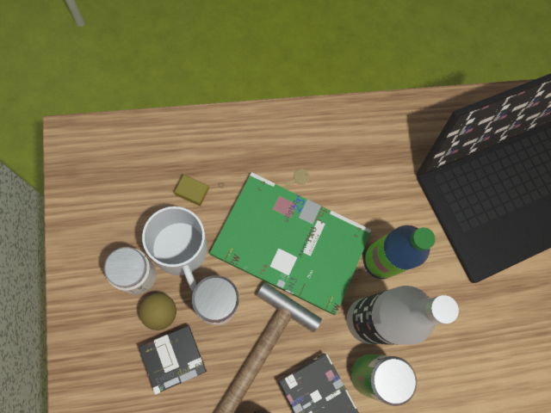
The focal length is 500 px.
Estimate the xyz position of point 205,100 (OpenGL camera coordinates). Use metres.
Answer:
(-0.246, 0.372, -1.752)

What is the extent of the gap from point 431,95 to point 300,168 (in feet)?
0.986

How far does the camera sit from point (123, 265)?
2.360 ft

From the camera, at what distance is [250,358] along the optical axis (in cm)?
78.2

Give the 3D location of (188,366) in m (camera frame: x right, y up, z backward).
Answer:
(-0.133, -0.244, -0.759)

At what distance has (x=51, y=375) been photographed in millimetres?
766

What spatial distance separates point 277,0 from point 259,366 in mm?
1511

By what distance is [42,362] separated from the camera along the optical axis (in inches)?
46.82

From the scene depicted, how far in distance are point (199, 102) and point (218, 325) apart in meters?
1.104

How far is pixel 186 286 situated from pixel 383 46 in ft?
4.598

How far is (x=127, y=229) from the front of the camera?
0.835 meters

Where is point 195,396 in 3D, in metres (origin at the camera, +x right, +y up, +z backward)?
(-0.125, -0.295, -0.778)

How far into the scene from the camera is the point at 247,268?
0.820m

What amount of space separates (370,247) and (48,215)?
53.7cm

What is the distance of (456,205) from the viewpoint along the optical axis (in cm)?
89.0

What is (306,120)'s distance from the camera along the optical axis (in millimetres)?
919

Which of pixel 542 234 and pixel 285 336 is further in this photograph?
pixel 542 234

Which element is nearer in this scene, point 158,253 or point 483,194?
point 158,253

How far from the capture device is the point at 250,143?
0.896 metres

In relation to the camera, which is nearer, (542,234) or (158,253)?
(158,253)

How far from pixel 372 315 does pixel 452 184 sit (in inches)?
13.37
